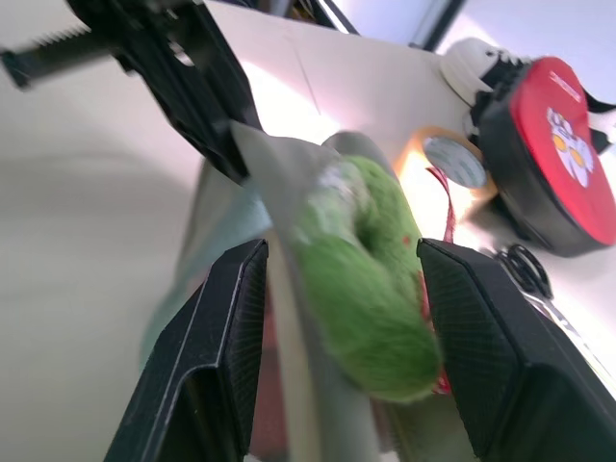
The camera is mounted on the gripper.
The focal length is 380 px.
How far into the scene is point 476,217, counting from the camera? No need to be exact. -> 442 millimetres.
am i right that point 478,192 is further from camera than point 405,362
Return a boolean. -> True
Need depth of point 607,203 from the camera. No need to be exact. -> 422 millimetres.
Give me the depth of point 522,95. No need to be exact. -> 399 millimetres.
